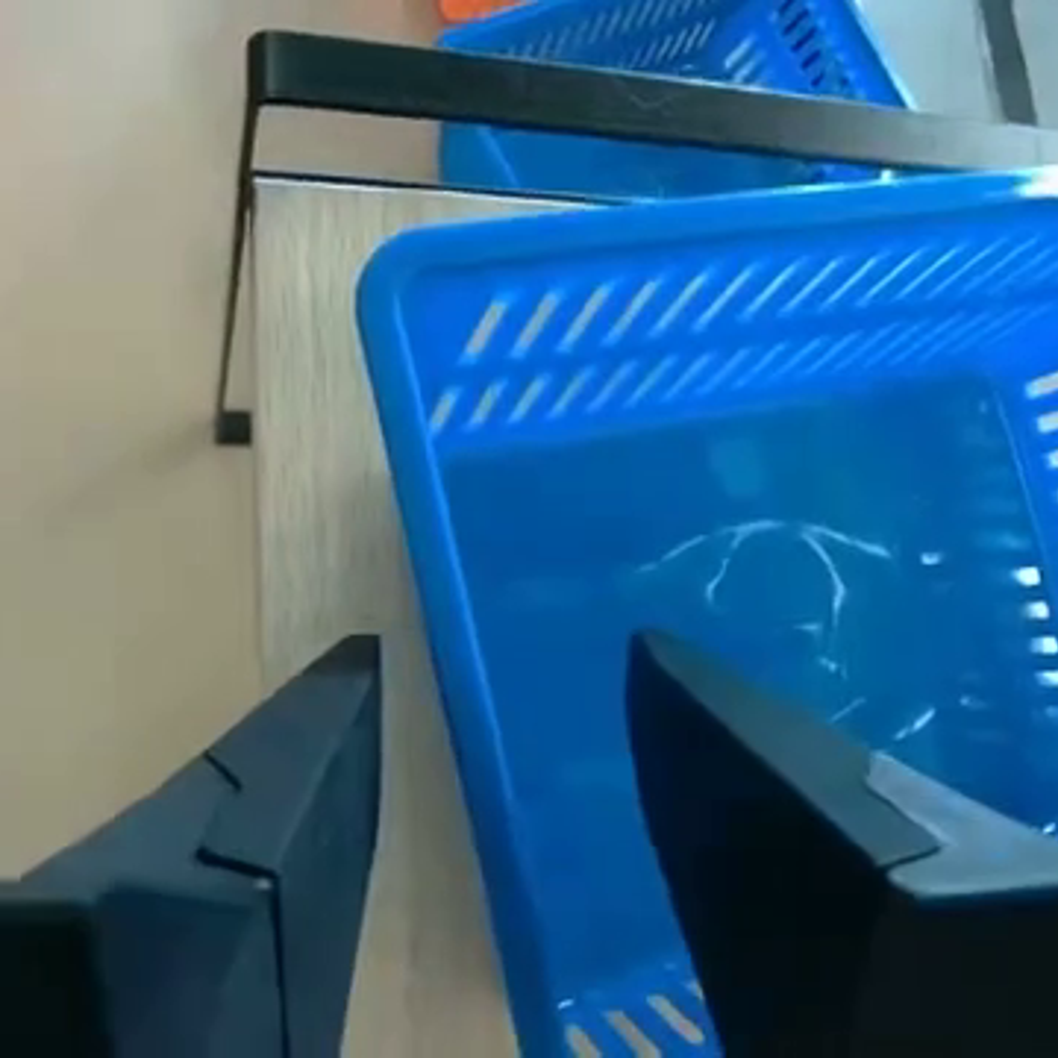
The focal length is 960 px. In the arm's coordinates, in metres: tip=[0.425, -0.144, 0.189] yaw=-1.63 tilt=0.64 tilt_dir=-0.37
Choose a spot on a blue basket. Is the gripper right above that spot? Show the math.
Blue basket: pixel (827, 559)
Where the gripper would land: (449, 715)
Offset right in the image ~ 0.080 m
Offset up in the image ~ 0.033 m
Image right, in the arm's axes = (cos(yaw), sin(yaw)) = (cos(-1.63), sin(-1.63)) = (-0.059, -0.998)
Image up, in the arm's axes = (-sin(yaw), cos(yaw)) = (0.998, -0.059)
Move = offset right * image right + offset up * image up = 0.080 * (-0.059, -0.998) + 0.033 * (0.998, -0.059) = (0.028, -0.082) m
Target = tip + move = (0.425, -0.144) + (0.028, -0.082) = (0.453, -0.226) m
Length of the move = sqrt(0.028**2 + (-0.082)**2) = 0.087 m
Lined up (within 0.02 m)? 0.087 >= 0.02, so no
